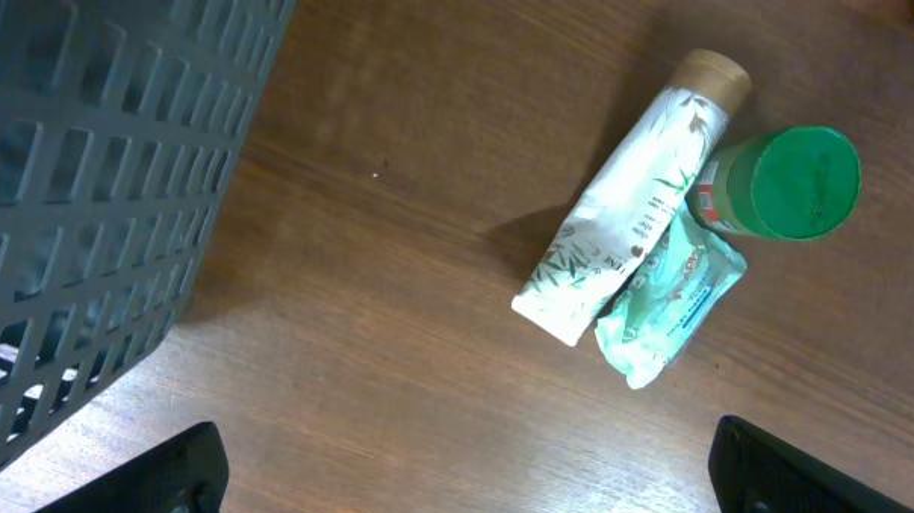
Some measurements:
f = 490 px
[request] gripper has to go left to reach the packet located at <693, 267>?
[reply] No.
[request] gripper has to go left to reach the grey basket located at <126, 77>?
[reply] Yes.
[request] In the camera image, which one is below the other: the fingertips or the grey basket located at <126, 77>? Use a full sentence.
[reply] The fingertips appear below the grey basket located at <126, 77> in the camera image.
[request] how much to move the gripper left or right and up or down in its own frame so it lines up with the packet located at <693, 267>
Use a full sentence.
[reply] It's 147 millimetres right and 67 millimetres down in the gripper's frame.
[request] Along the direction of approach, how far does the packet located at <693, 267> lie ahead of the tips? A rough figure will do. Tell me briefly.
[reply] Looks like 223 millimetres.
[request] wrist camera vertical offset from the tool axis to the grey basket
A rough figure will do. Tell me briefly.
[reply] Target offset 58 millimetres up.
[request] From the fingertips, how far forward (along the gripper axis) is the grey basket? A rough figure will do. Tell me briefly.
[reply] Roughly 118 millimetres ahead of the tips.
